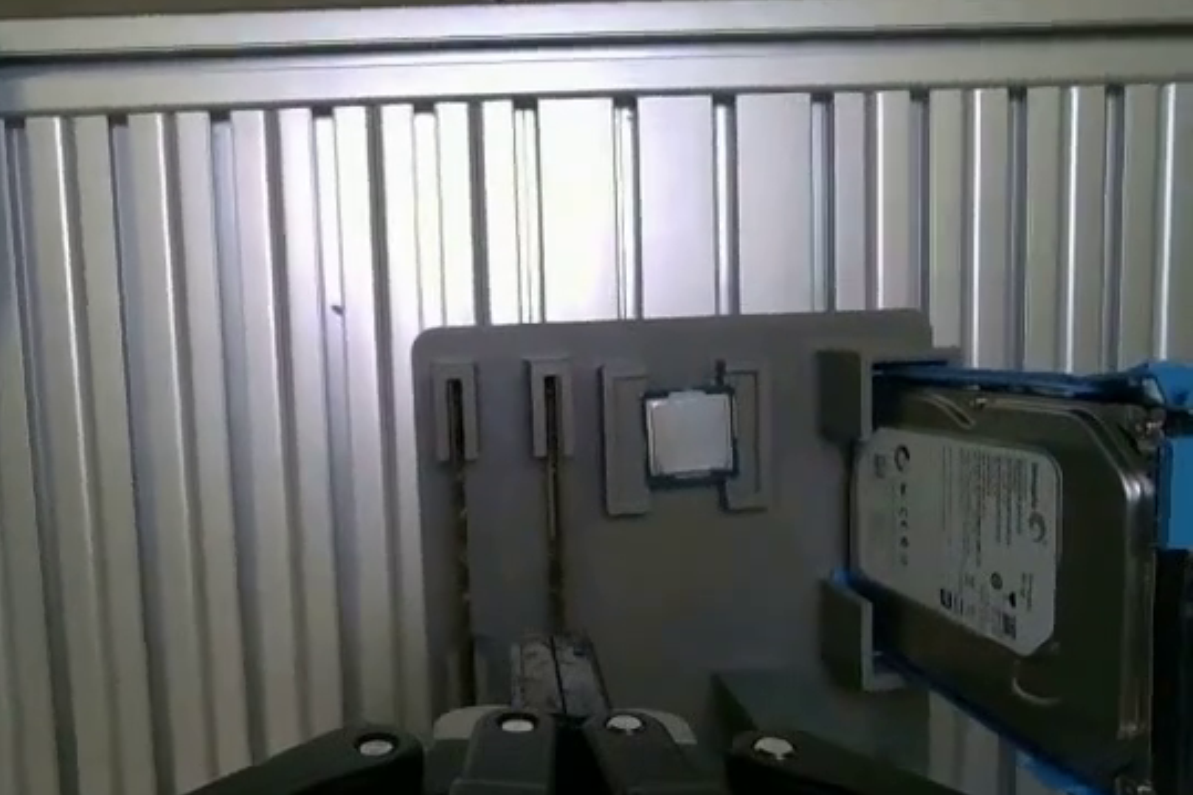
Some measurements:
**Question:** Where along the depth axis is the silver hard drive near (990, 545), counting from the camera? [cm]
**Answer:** Maybe 25.8 cm.

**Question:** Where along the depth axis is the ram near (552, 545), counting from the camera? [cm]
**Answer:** Maybe 34.6 cm.

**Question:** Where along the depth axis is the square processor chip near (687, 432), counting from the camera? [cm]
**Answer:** Maybe 33.5 cm.

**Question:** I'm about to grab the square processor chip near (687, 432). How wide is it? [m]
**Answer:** 0.033 m

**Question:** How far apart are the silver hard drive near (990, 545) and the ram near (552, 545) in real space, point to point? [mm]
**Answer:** Approximately 152 mm.

